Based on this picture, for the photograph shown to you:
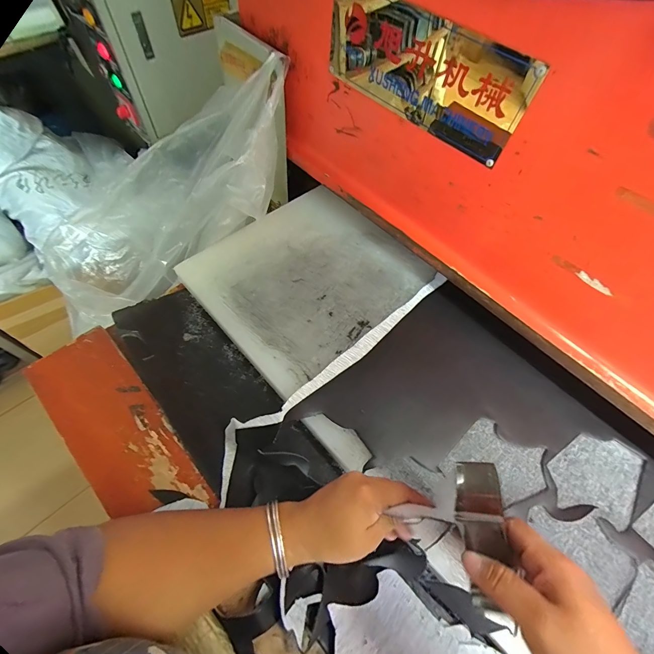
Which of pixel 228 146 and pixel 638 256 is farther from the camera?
pixel 228 146

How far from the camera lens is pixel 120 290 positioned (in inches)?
28.12

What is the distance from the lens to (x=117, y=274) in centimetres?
68.5

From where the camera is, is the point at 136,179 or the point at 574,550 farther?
the point at 136,179

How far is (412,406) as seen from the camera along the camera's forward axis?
0.485 m

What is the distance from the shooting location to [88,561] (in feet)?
0.841

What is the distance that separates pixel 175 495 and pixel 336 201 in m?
0.543

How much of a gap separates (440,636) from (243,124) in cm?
73.6

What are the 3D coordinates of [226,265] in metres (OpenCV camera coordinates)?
(-0.169, -0.102, 0.540)

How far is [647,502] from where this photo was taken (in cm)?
41.4

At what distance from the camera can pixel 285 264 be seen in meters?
0.554

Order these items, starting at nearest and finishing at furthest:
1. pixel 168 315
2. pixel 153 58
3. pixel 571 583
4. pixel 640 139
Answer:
pixel 571 583
pixel 640 139
pixel 168 315
pixel 153 58

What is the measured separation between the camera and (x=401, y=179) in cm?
48.7

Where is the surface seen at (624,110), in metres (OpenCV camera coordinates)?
(0.255, -0.186, 0.278)

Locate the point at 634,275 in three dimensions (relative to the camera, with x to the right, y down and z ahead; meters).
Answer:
(0.329, -0.055, 0.345)

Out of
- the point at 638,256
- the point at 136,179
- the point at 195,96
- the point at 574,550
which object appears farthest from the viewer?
the point at 195,96

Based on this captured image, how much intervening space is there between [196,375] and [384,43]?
49.3cm

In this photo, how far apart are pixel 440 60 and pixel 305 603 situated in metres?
0.606

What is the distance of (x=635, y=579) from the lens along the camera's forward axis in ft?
1.222

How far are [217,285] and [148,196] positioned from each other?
280 millimetres

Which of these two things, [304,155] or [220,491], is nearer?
[220,491]

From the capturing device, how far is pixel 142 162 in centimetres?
57.0

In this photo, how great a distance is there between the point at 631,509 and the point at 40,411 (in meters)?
1.715
